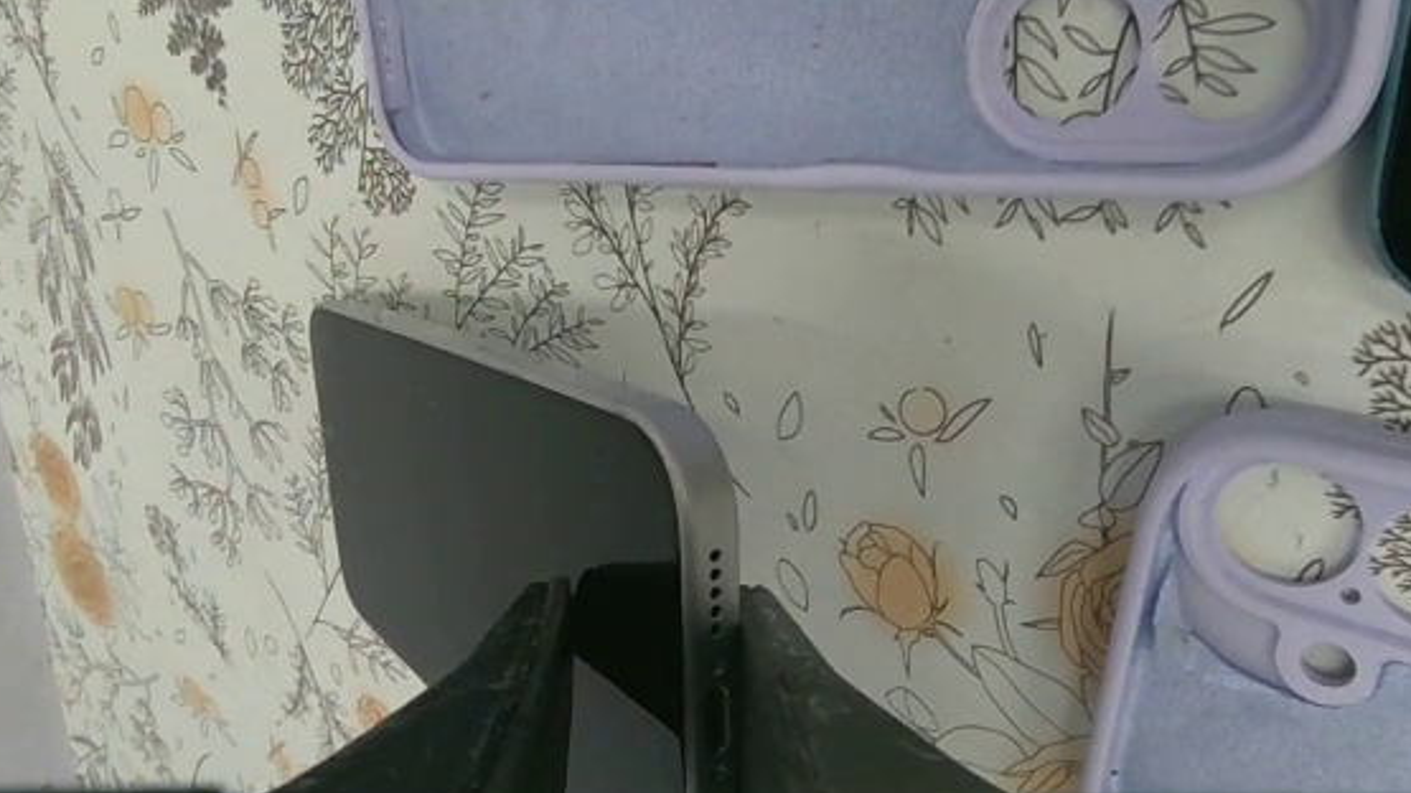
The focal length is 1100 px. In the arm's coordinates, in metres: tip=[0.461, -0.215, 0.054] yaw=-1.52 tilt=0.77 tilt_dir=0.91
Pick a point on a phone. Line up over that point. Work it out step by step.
Phone: at (517, 474)
Going straight down, the gripper lands at: (814, 506)
Error right in the picture: about -0.027 m
Error up in the picture: about 0.012 m
Picture right, in the arm's axes = (cos(yaw), sin(yaw)) = (cos(-1.52), sin(-1.52)) = (0.051, -0.999)
Picture up, in the arm's axes = (-sin(yaw), cos(yaw)) = (0.999, 0.051)
Move = error right * picture right + error up * picture up = -0.027 * (0.051, -0.999) + 0.012 * (0.999, 0.051) = (0.011, 0.028) m
Goal = tip + move = (0.461, -0.215) + (0.011, 0.028) = (0.472, -0.187) m
Length of the move = sqrt(0.011^2 + 0.028^2) = 0.030 m
Already lined up (within 0.02 m)? 0.030 >= 0.02, so no
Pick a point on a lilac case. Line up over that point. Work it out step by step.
Lilac case: at (1086, 24)
Going straight down, the gripper lands at: (814, 506)
Error right in the picture: about 0.036 m
Error up in the picture: about 0.074 m
Picture right, in the arm's axes = (cos(yaw), sin(yaw)) = (cos(-1.52), sin(-1.52)) = (0.051, -0.999)
Picture up, in the arm's axes = (-sin(yaw), cos(yaw)) = (0.999, 0.051)
Move = error right * picture right + error up * picture up = 0.036 * (0.051, -0.999) + 0.074 * (0.999, 0.051) = (0.076, -0.032) m
Goal = tip + move = (0.461, -0.215) + (0.076, -0.032) = (0.537, -0.247) m
Length of the move = sqrt(0.076^2 + (-0.032)^2) = 0.082 m
Already lined up (within 0.02 m)? 0.082 >= 0.02, so no
